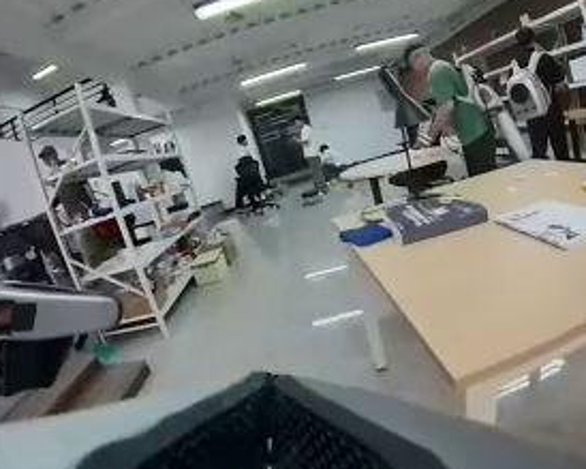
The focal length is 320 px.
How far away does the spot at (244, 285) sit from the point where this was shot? About 285.7 cm
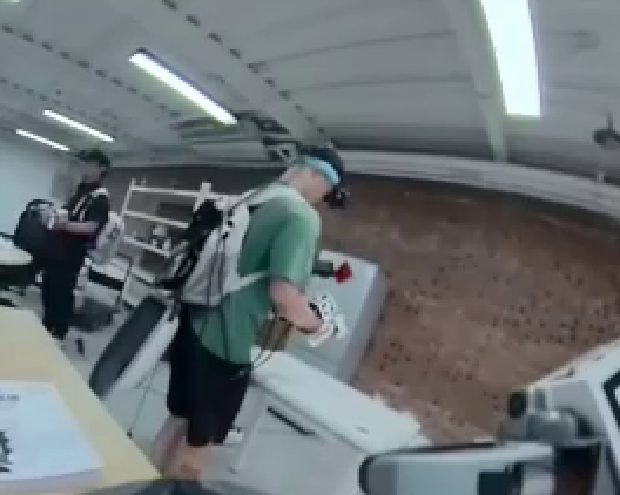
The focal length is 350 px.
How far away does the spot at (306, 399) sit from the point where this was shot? About 119.9 cm
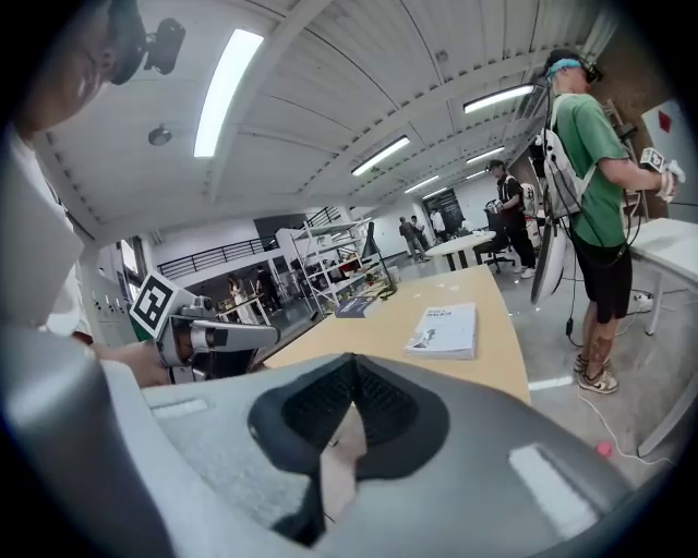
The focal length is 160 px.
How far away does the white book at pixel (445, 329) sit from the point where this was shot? About 44.4 cm
